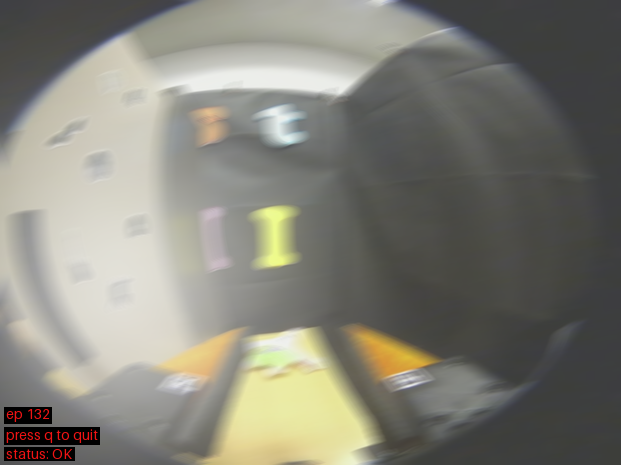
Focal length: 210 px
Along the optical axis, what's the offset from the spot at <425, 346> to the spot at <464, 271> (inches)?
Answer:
-4.1
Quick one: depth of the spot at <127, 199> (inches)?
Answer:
8.1
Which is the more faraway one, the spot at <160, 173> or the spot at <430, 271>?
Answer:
spot at <430, 271>
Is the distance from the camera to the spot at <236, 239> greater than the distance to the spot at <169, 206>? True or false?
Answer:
true
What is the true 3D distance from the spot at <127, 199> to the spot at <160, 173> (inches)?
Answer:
5.4
